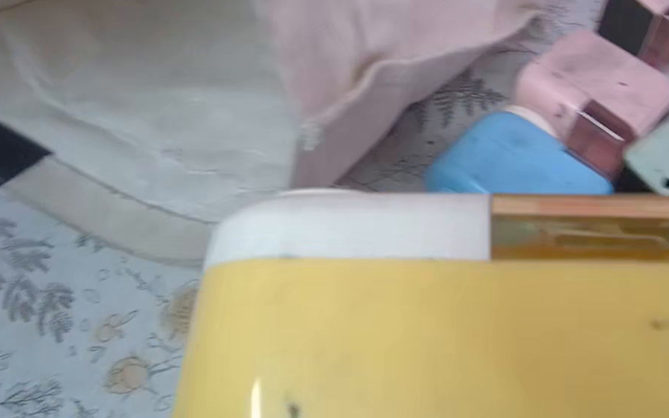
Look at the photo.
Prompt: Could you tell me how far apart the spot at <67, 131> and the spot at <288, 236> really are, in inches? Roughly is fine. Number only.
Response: 12

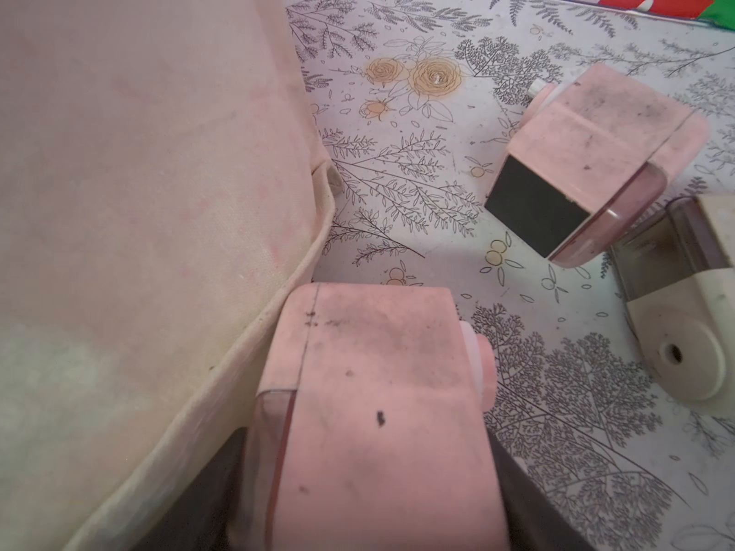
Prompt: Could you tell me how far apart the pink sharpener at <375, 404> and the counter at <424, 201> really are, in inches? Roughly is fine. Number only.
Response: 6

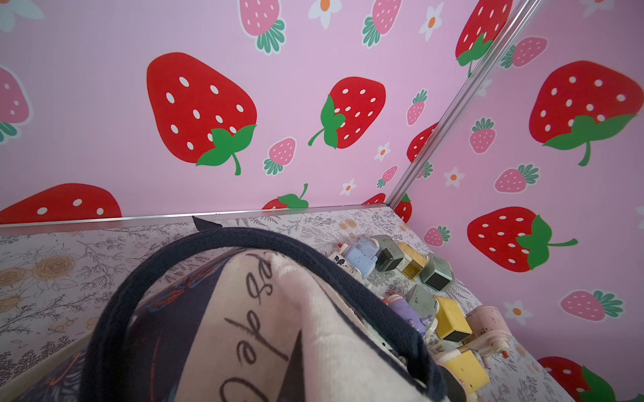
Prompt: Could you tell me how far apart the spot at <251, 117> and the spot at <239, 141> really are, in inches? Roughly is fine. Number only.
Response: 2

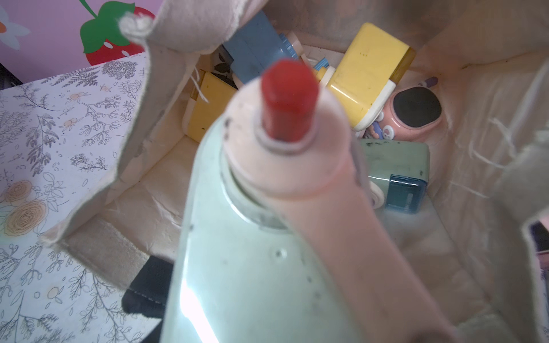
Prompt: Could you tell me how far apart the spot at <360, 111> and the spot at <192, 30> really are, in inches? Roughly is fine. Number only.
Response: 7

